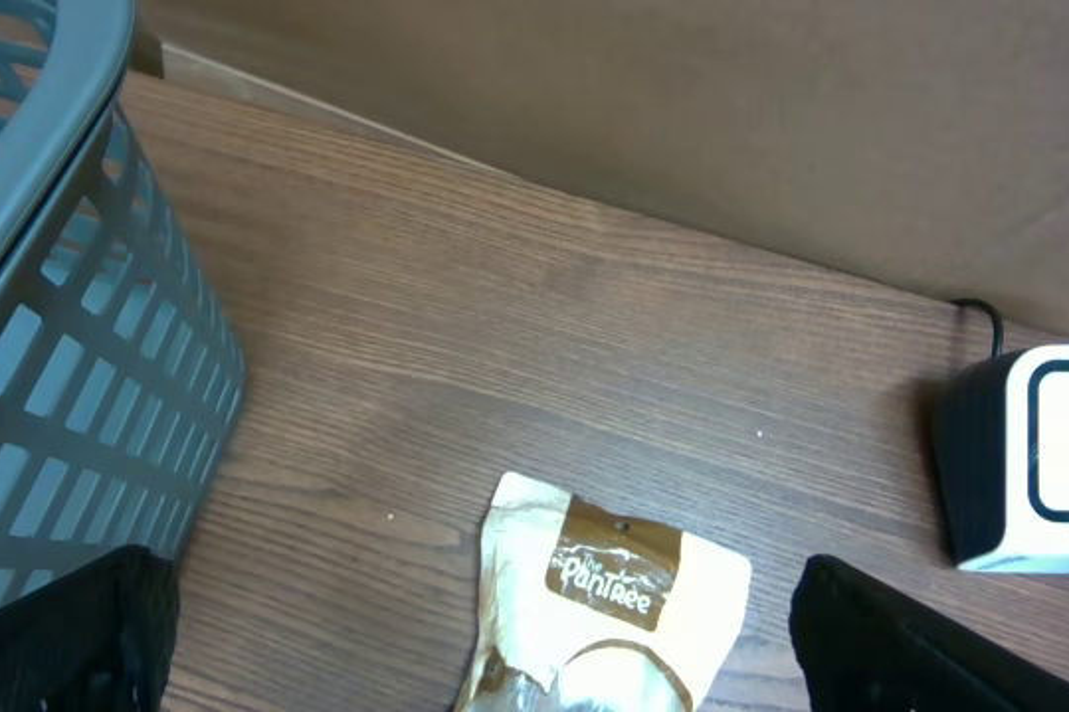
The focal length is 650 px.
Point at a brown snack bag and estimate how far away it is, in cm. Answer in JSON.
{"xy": [614, 594], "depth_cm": 35.7}
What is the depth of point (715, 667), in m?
0.357
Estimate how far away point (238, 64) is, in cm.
54.9
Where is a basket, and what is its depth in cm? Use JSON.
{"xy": [42, 355], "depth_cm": 18.6}
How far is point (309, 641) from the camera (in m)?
0.367
